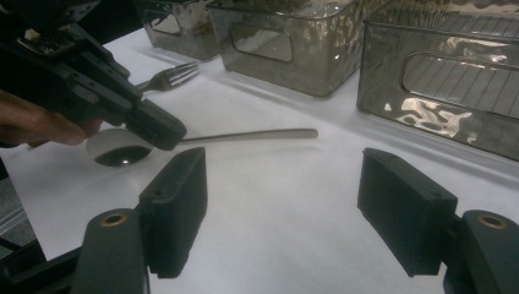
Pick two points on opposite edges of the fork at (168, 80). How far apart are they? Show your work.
Physical size ~ 2.6 cm
Edges: (165, 70), (172, 89)
Size in the image = sqrt((172 - 165)**2 + (89 - 70)**2) = 20 px
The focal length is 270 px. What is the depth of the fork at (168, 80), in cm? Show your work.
Distance = focal length * physical size / size in the image = 270 * 2.6 / 20 = 35.1 cm
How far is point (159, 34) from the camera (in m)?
0.40
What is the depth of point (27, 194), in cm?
22.6
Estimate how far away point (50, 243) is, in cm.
18.5
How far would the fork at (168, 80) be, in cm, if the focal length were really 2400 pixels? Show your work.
Distance = focal length * physical size / size in the image = 2400 * 2.6 / 20 = 312.0 cm
